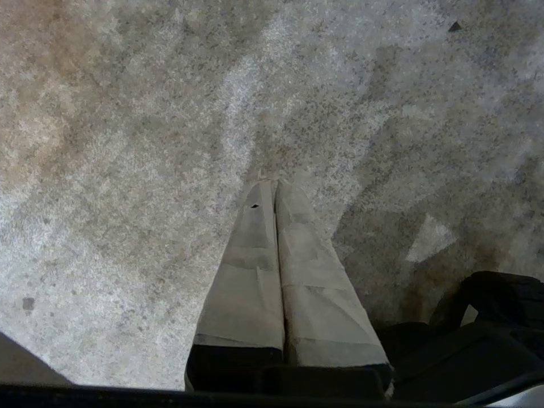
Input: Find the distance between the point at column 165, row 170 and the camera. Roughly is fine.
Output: 18 inches
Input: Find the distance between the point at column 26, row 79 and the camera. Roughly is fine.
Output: 17 inches
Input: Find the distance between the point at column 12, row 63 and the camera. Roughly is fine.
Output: 16 inches
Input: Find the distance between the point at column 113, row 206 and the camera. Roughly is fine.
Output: 18 inches
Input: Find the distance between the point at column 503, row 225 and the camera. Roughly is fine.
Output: 20 inches
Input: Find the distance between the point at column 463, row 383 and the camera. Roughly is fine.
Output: 12 inches
